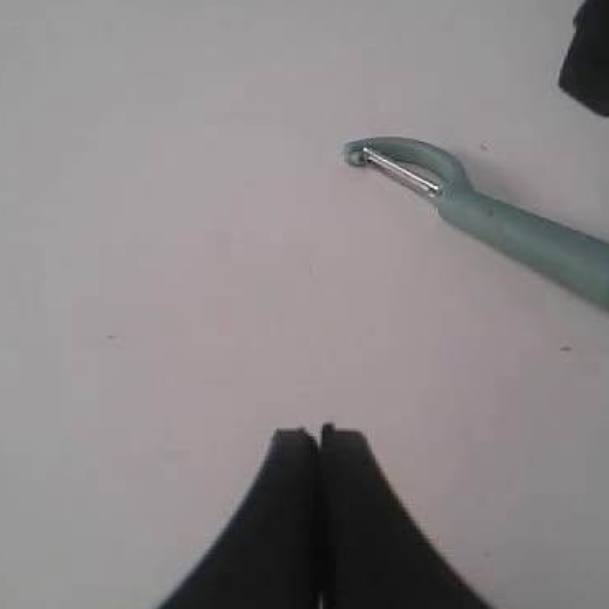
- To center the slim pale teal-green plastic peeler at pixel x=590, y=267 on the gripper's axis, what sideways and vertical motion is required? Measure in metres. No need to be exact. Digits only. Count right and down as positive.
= [0.10, 0.03]
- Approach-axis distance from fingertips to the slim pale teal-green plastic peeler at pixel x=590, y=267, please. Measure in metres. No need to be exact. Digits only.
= 0.18
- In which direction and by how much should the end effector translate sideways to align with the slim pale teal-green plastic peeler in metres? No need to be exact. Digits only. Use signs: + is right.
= 0.10
